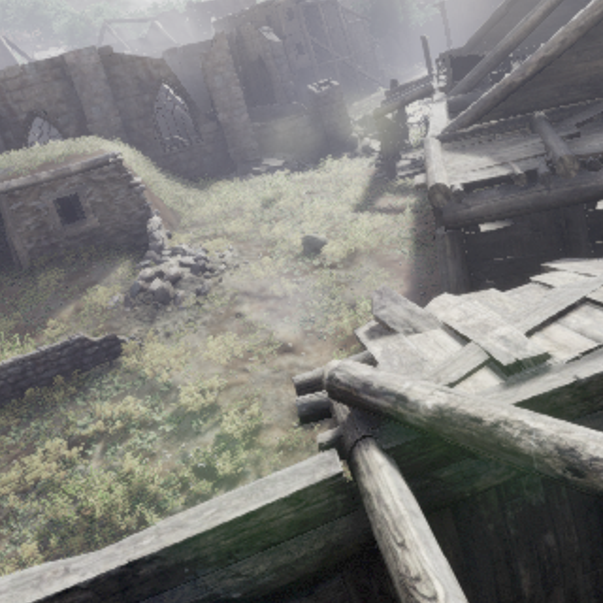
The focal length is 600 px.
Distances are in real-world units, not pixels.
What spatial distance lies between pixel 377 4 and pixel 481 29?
4478cm

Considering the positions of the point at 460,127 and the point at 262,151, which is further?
the point at 262,151

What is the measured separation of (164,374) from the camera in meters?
13.2

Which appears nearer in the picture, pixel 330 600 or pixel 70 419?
pixel 330 600

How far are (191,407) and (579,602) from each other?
7.55 metres

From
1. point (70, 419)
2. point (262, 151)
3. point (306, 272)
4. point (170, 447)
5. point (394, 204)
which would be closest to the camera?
point (170, 447)

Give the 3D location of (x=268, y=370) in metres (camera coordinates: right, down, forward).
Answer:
(-0.66, 1.32, 13.05)

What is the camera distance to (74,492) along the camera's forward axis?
34.6 ft

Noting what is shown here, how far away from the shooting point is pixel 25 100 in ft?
79.8

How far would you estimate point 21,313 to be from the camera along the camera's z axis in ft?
55.3

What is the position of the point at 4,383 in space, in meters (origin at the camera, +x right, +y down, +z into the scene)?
(-6.36, 1.62, 13.88)

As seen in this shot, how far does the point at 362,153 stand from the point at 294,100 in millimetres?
8157

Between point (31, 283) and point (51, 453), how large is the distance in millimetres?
7289

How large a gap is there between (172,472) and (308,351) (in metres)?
3.63

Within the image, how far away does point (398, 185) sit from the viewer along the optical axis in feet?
69.4

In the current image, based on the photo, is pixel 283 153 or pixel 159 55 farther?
pixel 159 55

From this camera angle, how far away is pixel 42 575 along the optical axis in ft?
18.8

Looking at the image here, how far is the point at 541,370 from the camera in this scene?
5.89 metres

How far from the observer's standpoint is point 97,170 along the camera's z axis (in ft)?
59.6

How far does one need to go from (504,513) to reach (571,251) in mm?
7663

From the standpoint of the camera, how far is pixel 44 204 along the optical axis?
18.1 meters

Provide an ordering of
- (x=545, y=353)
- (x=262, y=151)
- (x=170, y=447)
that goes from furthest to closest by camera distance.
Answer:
1. (x=262, y=151)
2. (x=170, y=447)
3. (x=545, y=353)

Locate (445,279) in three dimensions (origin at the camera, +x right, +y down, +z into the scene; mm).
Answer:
(2673, -461, 11087)
